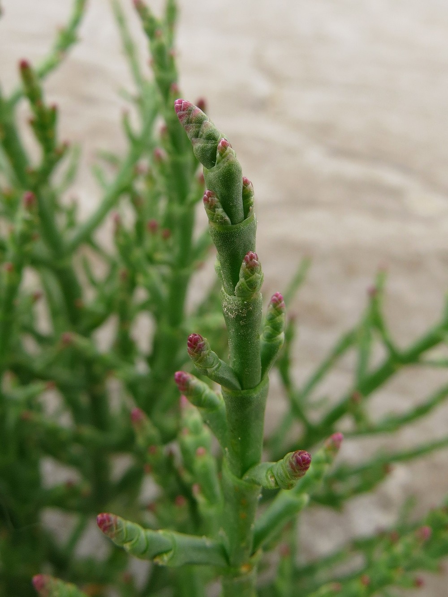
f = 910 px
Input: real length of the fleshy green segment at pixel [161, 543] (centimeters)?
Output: roughly 1.4 cm
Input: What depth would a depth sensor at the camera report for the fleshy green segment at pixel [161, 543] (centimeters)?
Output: roughly 9.7 cm
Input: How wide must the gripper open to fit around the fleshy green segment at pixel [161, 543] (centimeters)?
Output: roughly 0.4 cm
